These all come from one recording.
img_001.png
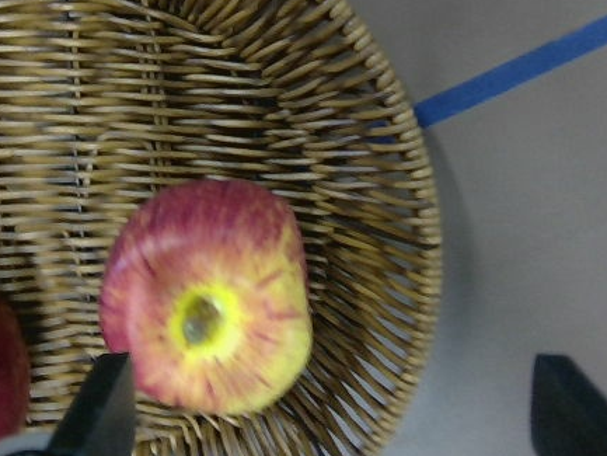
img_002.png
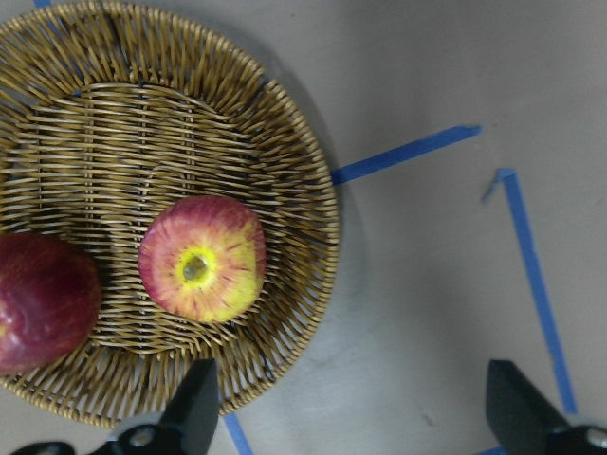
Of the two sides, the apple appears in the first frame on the left.
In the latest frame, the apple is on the left.
